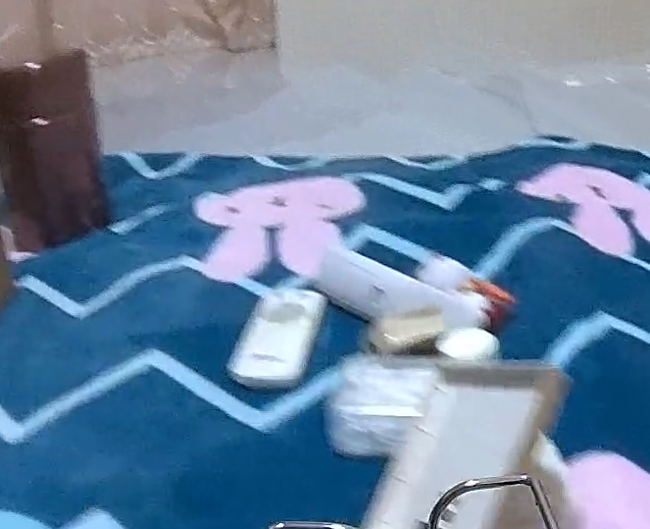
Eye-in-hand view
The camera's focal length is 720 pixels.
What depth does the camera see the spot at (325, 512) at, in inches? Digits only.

12.9

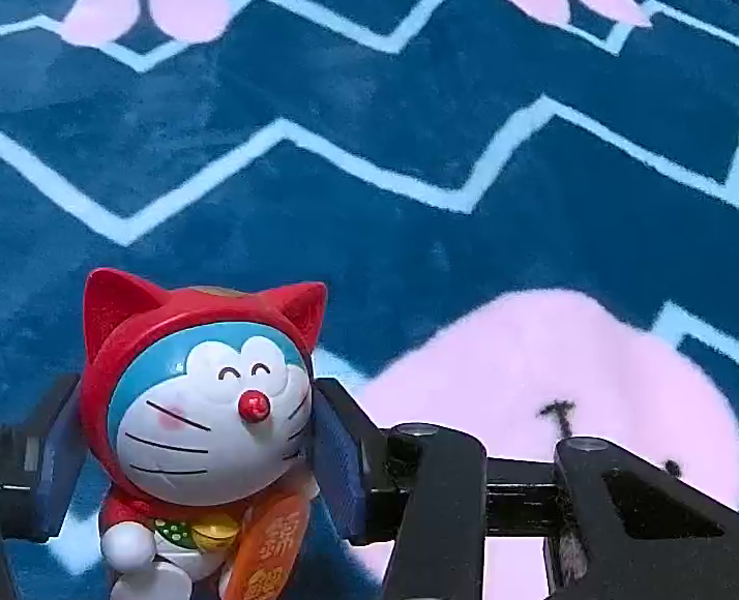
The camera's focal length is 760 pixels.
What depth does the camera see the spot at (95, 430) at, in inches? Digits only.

4.7

